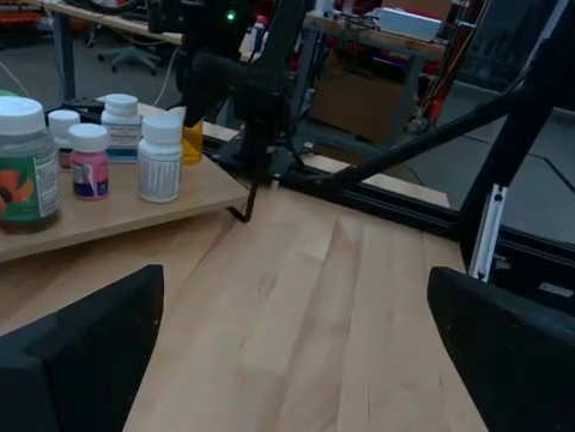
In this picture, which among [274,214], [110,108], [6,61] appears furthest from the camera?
[6,61]

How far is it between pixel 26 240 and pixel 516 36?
6.033m

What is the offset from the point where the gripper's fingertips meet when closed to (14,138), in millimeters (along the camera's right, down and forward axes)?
(-230, -84, 198)

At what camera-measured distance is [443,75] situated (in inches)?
143.37

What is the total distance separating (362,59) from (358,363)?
2353mm

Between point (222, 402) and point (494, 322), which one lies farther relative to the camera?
point (222, 402)

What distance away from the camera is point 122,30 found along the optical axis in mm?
1949

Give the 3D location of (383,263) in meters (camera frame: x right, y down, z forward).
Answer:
(0.132, 0.065, 0.540)

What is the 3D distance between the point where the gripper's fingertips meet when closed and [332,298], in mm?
356

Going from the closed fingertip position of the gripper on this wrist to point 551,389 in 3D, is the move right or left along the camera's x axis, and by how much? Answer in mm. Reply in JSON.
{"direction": "right", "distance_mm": 42}

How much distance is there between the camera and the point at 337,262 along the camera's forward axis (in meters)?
0.518

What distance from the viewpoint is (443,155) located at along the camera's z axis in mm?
3439

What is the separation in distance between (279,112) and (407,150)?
20.1 centimetres

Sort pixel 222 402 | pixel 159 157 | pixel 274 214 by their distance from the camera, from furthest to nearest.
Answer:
1. pixel 274 214
2. pixel 159 157
3. pixel 222 402

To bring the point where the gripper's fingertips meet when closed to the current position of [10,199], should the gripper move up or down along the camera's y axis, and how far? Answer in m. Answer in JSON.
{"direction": "up", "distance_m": 0.034}

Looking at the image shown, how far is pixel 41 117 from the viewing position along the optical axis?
1.064 feet

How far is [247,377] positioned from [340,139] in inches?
85.39

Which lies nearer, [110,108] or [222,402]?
[222,402]

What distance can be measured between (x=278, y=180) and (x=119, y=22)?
1.819 m

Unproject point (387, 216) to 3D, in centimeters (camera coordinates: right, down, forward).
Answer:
(16.3, 0.1, 64.5)

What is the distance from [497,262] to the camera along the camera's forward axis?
2.073ft

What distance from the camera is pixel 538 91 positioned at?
1.694ft

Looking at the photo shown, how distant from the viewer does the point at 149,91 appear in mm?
3320

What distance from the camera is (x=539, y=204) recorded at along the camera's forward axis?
296.7 cm

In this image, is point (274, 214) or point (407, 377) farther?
point (274, 214)

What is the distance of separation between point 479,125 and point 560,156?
14.245 ft

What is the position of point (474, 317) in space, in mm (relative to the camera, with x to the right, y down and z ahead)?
(42, 23, 90)
